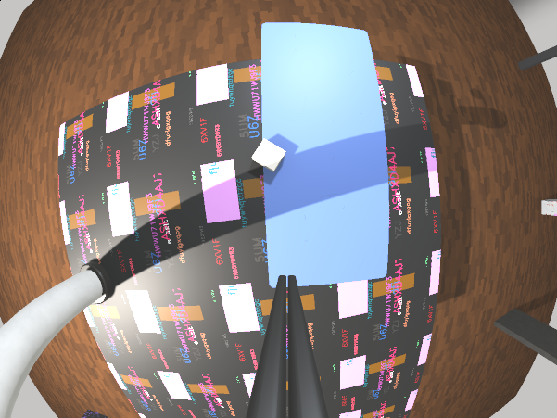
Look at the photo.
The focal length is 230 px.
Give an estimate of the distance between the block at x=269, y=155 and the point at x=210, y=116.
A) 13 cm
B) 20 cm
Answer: A
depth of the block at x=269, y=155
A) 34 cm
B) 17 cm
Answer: A
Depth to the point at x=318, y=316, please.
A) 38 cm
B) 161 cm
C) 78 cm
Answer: A
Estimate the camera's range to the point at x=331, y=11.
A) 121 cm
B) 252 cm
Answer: A
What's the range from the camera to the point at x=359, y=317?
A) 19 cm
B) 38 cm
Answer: B
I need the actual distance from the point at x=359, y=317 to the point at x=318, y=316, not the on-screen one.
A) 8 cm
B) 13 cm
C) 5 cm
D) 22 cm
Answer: A
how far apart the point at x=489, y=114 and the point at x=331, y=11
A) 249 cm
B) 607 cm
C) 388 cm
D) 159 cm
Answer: D
